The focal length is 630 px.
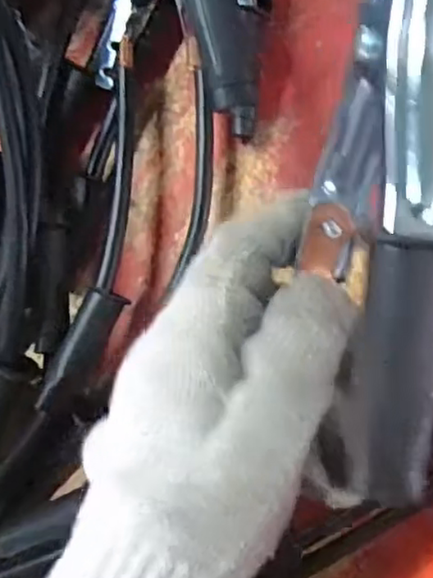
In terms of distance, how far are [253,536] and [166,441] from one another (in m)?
0.035

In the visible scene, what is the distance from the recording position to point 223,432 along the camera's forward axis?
173mm

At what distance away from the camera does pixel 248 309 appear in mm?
186

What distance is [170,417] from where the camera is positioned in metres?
0.177

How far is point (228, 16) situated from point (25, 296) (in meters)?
0.151

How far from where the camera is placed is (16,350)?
301 millimetres

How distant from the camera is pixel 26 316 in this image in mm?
303

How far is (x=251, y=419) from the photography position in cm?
17.2

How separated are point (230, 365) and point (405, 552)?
0.175 m

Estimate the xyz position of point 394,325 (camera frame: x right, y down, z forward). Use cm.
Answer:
(3.9, 0.8, 13.4)

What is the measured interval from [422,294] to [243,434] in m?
0.064

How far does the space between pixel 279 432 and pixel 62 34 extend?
0.254m

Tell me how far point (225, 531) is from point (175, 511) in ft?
0.048

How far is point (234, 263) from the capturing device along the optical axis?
0.188 meters

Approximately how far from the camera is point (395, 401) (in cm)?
13.7

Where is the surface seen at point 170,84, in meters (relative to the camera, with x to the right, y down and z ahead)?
(-0.022, -0.108, 0.342)

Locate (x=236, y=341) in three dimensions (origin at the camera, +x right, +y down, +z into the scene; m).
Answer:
(0.007, 0.015, 0.184)

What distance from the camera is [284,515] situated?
0.178 metres
